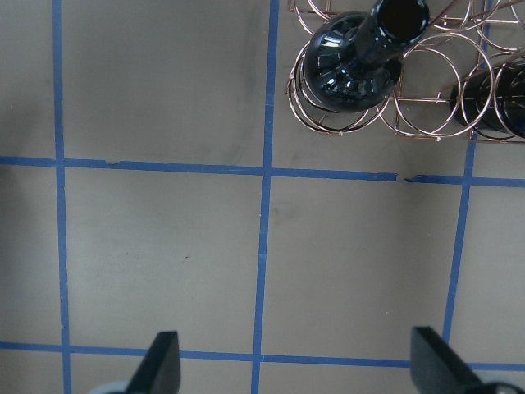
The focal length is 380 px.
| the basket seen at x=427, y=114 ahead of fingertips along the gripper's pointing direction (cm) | 28.8 |
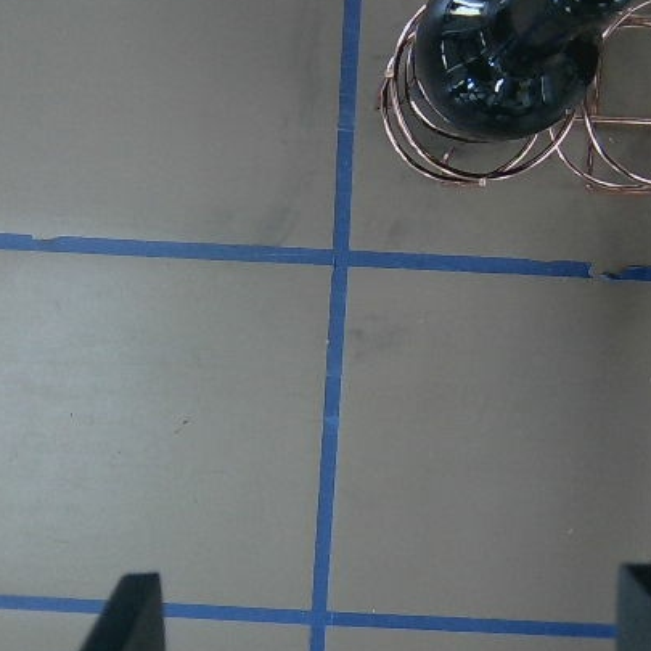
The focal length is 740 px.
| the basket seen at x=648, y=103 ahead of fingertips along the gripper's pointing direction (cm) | 29.7 |
